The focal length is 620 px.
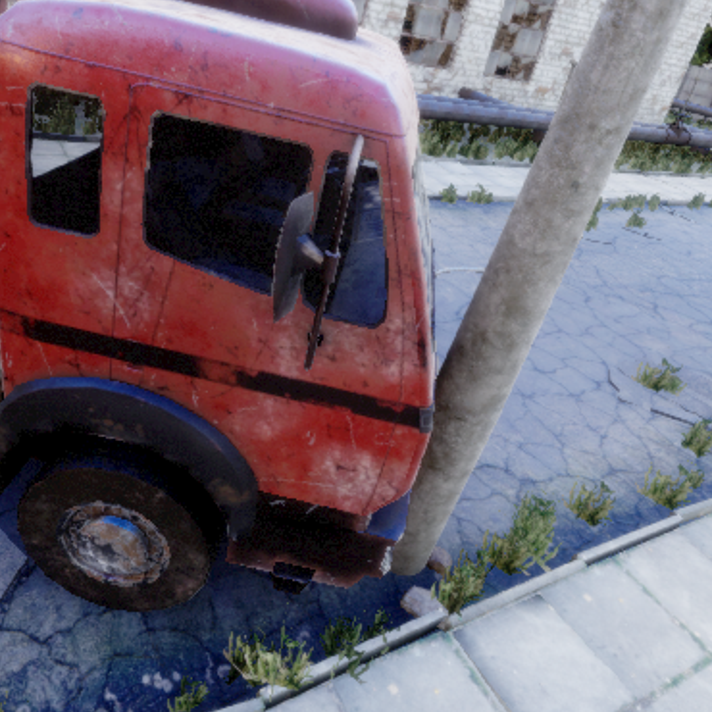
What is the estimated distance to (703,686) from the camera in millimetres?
4987

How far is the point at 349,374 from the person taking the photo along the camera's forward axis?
9.96ft

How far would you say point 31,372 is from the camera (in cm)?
317

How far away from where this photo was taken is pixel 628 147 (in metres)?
27.4

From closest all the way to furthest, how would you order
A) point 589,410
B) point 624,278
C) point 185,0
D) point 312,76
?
point 312,76
point 185,0
point 589,410
point 624,278

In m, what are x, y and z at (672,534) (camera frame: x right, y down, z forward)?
(3.08, 1.70, 6.36)

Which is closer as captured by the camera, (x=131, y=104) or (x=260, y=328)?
(x=131, y=104)

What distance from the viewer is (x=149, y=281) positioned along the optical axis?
112 inches

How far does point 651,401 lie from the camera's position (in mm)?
8512

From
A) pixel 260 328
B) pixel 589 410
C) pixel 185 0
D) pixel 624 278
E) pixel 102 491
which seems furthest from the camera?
pixel 624 278

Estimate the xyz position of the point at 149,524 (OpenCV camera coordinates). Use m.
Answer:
(-1.28, 1.02, 3.81)

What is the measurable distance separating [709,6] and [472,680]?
35279mm

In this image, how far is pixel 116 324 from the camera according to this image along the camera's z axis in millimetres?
2982

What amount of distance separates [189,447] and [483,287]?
2139mm

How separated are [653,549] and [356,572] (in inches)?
145

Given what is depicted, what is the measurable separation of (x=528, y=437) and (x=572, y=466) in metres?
0.54

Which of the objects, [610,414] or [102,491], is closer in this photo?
[102,491]

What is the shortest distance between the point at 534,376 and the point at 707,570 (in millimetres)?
3019

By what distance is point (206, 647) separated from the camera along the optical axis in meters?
4.27

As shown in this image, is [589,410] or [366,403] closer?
[366,403]

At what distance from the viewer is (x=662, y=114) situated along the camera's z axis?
32066 mm

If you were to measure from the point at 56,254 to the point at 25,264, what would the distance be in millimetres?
182

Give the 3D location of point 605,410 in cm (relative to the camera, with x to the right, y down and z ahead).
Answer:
(312, 65, 803)
